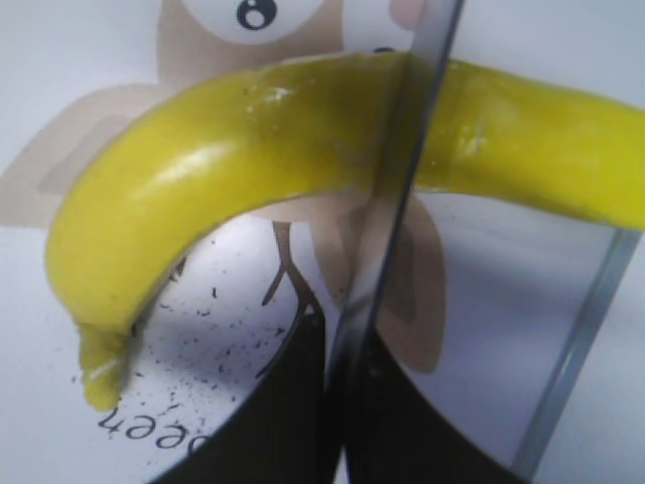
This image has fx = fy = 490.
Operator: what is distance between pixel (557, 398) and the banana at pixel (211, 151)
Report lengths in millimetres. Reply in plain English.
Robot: From pixel (557, 398) to the banana at pixel (211, 151) it is 137 mm.
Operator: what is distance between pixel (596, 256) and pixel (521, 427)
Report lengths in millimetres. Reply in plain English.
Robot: From pixel (596, 256) to pixel (521, 427) it is 61 mm.
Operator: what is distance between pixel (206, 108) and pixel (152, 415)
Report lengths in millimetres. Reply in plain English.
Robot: From pixel (206, 108) to pixel (152, 415) it is 102 mm.
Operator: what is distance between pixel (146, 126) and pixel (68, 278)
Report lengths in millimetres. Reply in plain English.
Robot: From pixel (146, 126) to pixel (68, 278) it is 43 mm.
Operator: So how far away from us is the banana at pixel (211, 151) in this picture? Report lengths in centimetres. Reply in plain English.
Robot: From the lens, the banana at pixel (211, 151) is about 10.9 cm away.
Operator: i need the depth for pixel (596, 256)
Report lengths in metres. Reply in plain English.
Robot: The estimated depth of pixel (596, 256) from the camera is 0.155 m.
